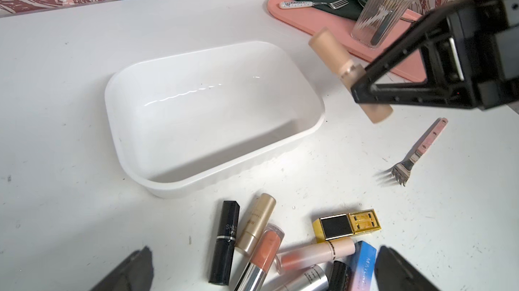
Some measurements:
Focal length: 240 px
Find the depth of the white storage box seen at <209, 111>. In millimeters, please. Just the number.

353

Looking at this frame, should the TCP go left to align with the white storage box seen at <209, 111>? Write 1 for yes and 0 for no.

1

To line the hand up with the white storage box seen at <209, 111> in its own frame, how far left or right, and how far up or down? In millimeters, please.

left 79; down 58

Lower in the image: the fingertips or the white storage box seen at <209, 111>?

the fingertips

